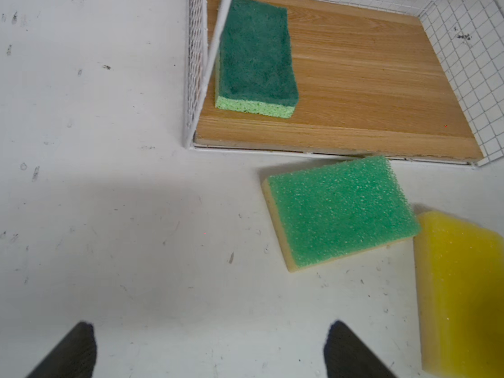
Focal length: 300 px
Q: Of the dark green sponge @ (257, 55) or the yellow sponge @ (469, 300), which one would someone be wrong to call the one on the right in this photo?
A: the dark green sponge
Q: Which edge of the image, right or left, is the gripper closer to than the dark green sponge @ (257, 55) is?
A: left
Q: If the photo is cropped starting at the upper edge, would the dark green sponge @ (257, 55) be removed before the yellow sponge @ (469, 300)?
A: yes
